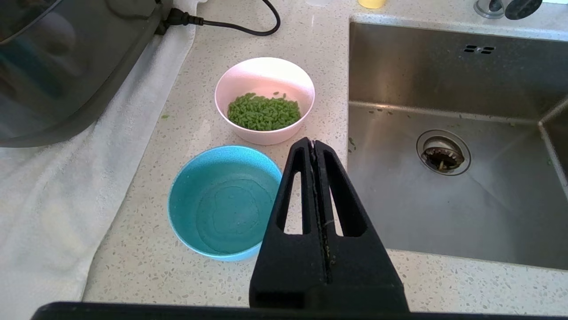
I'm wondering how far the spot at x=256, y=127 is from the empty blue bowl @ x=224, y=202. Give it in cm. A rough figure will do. 10 cm
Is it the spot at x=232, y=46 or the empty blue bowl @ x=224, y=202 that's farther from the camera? the spot at x=232, y=46
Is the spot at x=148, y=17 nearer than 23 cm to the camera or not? no
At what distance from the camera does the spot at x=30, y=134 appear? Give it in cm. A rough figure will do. 28 cm
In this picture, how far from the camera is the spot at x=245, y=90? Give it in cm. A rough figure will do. 38 cm
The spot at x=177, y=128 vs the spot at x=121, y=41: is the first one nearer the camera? no
